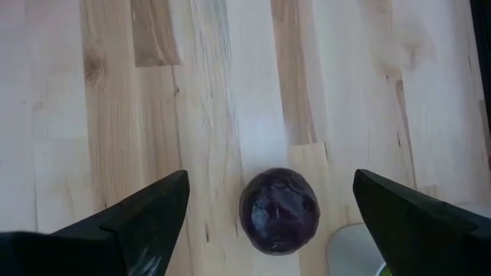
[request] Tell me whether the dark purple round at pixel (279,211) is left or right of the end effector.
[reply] right
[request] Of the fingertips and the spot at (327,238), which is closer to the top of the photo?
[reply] the fingertips
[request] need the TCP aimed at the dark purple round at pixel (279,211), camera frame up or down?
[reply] down
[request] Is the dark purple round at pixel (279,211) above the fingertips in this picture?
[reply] no
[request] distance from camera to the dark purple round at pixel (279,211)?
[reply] 17.7 cm
